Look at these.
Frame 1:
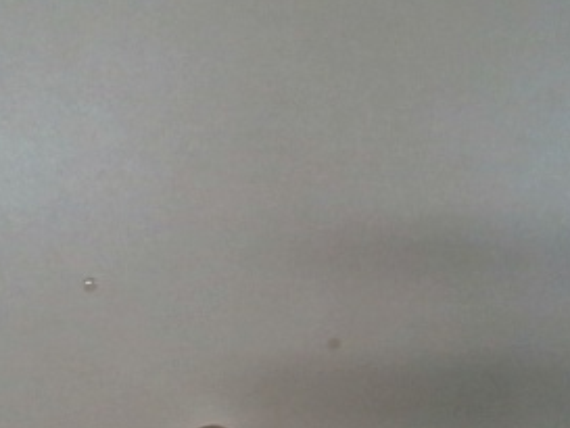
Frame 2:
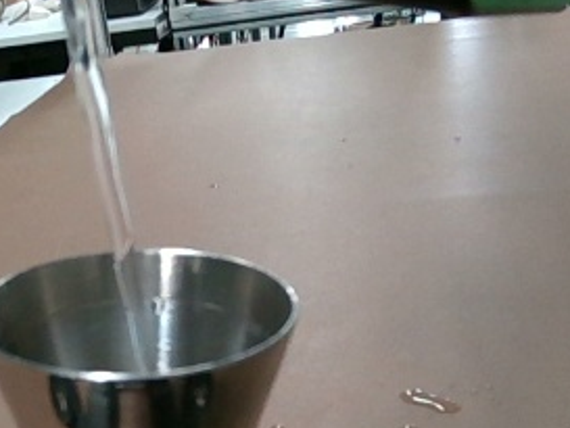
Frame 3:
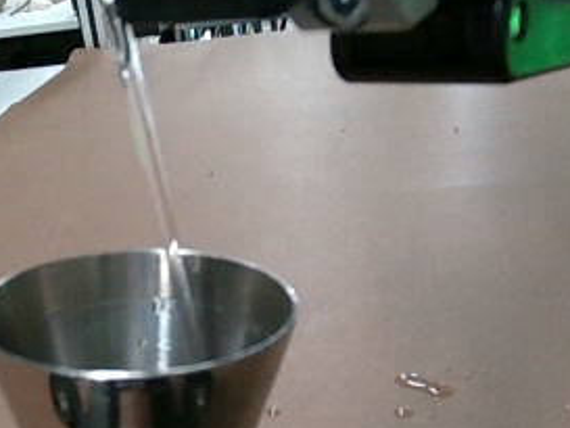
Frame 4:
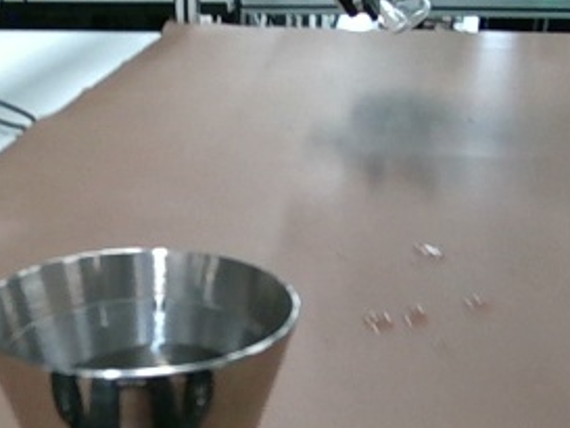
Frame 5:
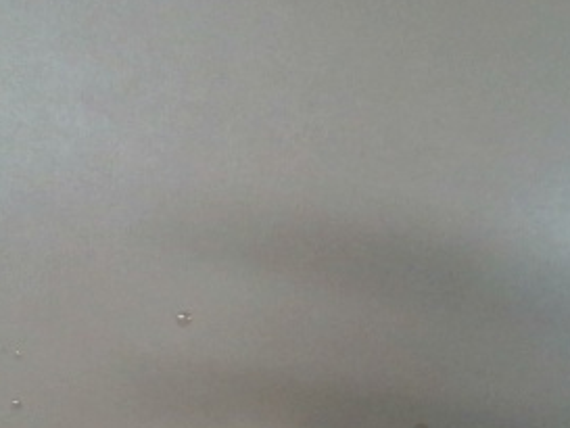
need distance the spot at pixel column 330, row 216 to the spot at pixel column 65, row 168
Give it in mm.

164 mm.

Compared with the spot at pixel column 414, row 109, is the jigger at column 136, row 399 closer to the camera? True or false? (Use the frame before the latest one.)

True.

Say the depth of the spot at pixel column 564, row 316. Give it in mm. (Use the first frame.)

554 mm.

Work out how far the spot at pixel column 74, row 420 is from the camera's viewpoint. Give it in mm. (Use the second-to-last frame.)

100 mm.

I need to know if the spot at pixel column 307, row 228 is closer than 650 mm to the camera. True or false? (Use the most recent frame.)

True.

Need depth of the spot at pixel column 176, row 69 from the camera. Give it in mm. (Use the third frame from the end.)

1158 mm.

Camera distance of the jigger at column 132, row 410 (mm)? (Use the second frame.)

97 mm.

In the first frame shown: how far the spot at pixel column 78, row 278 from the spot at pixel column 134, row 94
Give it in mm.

125 mm.

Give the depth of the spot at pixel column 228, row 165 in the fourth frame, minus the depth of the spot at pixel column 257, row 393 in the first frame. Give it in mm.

327 mm.

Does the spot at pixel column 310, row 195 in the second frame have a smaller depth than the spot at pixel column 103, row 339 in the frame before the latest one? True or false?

False.

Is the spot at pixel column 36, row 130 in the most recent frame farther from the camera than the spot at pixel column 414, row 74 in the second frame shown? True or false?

False.

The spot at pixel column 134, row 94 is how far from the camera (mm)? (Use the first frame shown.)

528 mm.

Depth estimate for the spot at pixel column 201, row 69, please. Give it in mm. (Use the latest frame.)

494 mm.

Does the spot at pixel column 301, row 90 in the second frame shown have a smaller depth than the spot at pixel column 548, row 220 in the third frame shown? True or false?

False.

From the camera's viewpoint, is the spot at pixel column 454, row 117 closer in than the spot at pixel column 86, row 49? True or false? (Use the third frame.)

True.

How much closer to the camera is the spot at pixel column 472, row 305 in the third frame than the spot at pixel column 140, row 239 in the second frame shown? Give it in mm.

156 mm.

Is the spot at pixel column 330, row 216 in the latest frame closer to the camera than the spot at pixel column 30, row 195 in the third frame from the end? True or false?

True.

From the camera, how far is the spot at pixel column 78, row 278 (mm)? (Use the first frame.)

527 mm.

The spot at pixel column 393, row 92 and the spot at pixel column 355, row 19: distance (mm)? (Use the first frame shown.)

52 mm.

